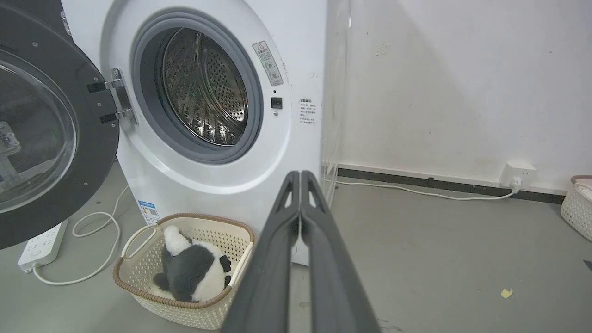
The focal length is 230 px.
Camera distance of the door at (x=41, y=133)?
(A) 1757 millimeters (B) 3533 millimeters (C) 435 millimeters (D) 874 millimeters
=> C
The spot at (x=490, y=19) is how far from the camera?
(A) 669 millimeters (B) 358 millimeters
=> A
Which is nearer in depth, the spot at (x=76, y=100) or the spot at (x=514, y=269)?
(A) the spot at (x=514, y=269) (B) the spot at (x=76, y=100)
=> B
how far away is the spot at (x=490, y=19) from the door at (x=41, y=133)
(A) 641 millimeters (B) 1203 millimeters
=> B
